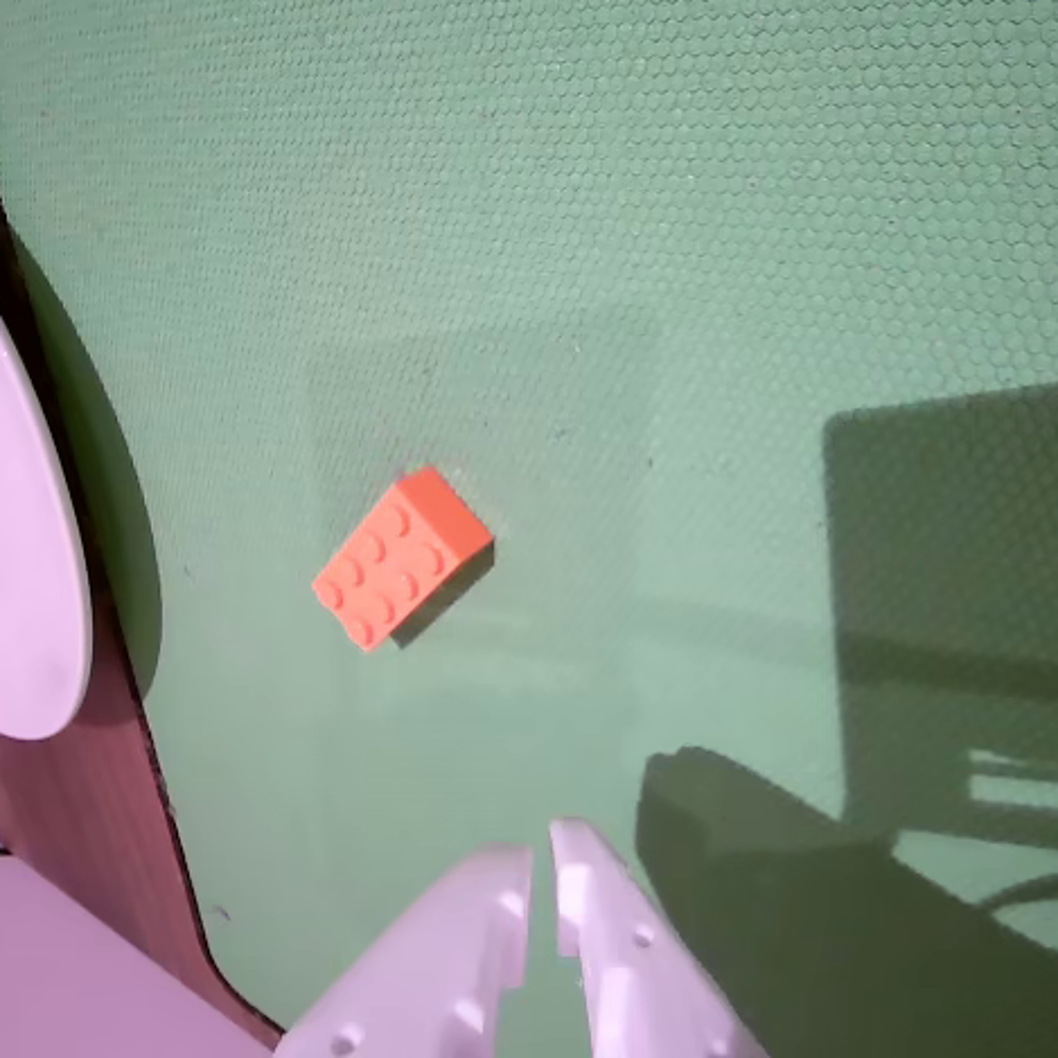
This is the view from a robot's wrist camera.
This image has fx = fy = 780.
the block grasp width:
17 mm.
